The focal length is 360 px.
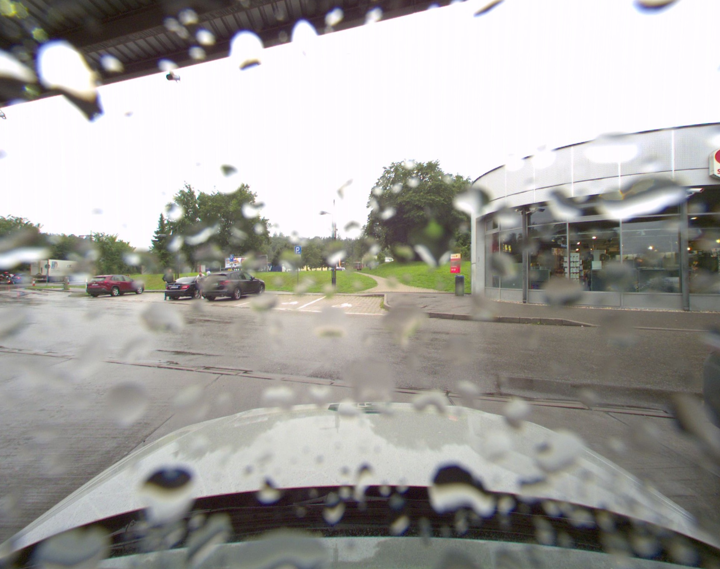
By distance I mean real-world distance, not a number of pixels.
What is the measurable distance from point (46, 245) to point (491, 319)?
297 ft

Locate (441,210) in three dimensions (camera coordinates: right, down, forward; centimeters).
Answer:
(1099, -991, 4880)

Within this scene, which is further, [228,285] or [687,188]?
[228,285]

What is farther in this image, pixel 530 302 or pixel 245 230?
pixel 245 230

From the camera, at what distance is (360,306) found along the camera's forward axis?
15.2 metres

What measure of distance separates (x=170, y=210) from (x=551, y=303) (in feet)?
182

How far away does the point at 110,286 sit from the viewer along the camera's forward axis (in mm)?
26717

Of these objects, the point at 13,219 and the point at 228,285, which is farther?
the point at 13,219

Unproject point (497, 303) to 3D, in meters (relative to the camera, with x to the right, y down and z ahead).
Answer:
(5.06, 0.68, 13.49)

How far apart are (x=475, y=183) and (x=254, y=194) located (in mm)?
42930

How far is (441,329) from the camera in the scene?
918 centimetres

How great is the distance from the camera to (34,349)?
7.21m

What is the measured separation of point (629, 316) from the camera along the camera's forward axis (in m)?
10.4

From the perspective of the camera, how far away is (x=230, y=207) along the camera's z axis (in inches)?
1916

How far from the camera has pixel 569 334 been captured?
8255mm

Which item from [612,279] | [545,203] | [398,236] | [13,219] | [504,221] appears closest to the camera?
[612,279]

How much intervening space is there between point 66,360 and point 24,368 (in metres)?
0.58

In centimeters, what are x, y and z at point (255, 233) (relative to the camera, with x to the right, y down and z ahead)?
(-1531, -730, 5212)

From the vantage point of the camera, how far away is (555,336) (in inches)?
318

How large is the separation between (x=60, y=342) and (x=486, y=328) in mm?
9745

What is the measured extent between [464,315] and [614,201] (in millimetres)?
6429

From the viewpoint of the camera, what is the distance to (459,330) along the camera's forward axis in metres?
8.84

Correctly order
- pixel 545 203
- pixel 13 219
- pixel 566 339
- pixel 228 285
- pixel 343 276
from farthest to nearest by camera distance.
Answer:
1. pixel 13 219
2. pixel 343 276
3. pixel 228 285
4. pixel 545 203
5. pixel 566 339
